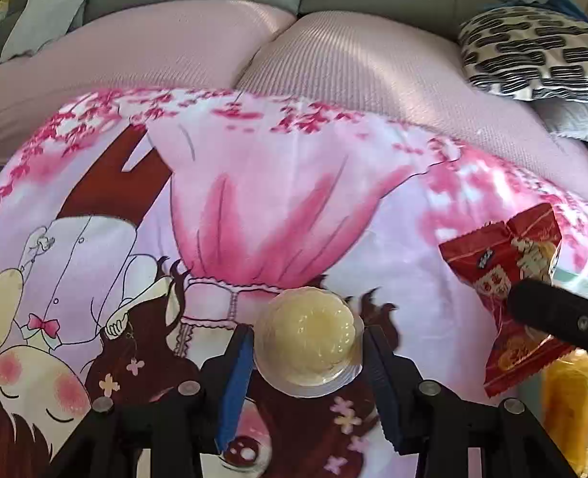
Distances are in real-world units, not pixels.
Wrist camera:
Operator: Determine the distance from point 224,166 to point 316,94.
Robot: 7.0 inches
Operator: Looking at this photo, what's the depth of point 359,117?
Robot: 10.9 inches
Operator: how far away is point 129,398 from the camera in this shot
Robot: 5.0 inches
